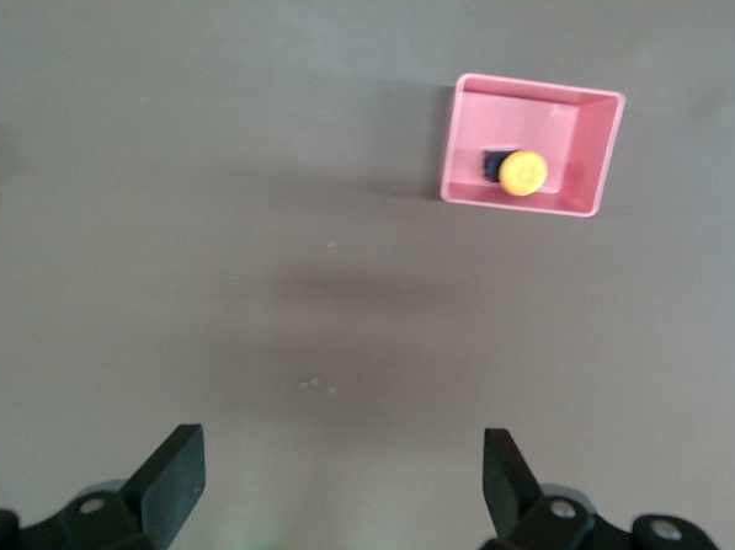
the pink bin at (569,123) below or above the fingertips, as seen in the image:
above
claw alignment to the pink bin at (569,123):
right: 8 inches, up: 7 inches
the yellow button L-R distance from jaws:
right: 5 inches
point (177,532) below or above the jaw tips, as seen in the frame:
below
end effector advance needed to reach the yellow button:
10 inches
